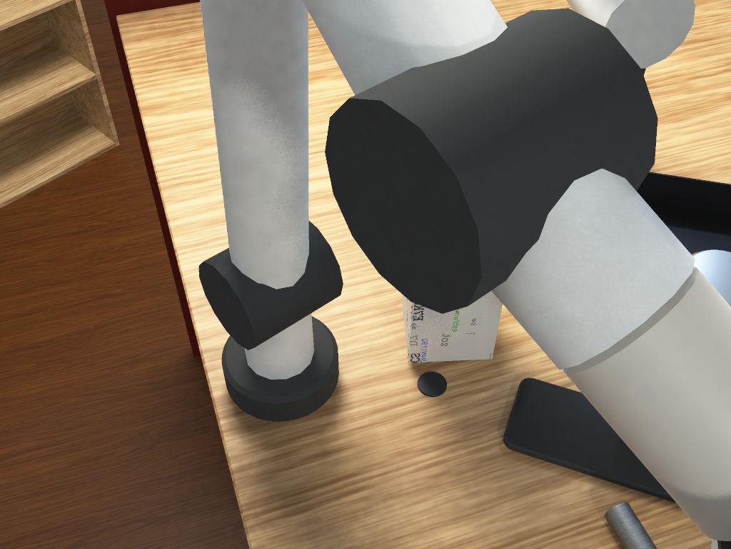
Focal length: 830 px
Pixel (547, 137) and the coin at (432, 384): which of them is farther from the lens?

The coin at (432, 384)

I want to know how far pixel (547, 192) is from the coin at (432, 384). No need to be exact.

Around 49 centimetres

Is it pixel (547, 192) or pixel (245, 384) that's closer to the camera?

Pixel (547, 192)

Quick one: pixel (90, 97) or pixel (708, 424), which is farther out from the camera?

Pixel (90, 97)

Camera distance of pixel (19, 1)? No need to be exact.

Around 184 centimetres

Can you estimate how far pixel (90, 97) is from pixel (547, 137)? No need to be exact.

Around 207 centimetres

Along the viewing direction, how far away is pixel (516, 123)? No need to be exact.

Around 24 centimetres

